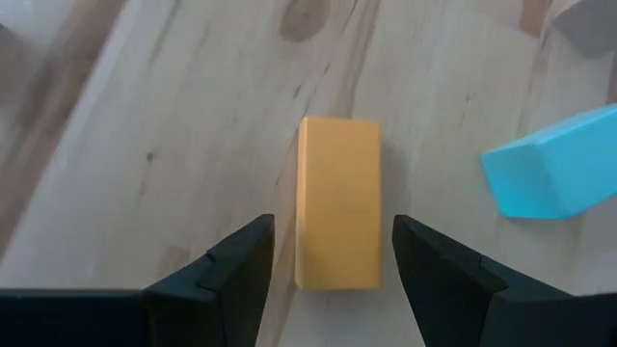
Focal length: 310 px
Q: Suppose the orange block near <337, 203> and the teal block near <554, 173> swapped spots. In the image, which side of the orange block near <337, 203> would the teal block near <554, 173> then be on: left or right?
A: Left.
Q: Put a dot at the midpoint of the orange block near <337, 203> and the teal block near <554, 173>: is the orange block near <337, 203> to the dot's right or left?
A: Left.
